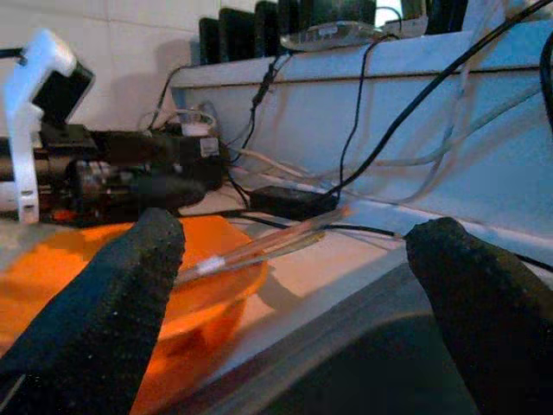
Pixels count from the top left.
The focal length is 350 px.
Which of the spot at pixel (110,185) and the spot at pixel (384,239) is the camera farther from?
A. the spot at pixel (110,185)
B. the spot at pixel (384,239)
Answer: B.
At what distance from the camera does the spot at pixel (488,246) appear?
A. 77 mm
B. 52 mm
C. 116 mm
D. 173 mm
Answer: A.
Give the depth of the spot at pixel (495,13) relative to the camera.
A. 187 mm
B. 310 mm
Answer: B.
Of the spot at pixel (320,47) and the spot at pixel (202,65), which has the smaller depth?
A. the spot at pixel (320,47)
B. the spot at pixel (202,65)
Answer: A.
